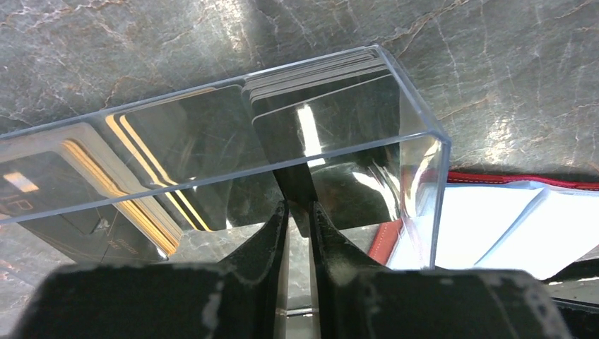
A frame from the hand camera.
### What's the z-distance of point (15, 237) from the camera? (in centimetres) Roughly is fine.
20 centimetres

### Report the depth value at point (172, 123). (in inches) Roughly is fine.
5 inches

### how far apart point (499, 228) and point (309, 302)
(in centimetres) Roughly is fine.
17 centimetres

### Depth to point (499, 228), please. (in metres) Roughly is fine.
0.20 metres

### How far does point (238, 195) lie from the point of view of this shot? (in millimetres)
166 millimetres

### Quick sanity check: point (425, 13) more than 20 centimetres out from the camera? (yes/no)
no

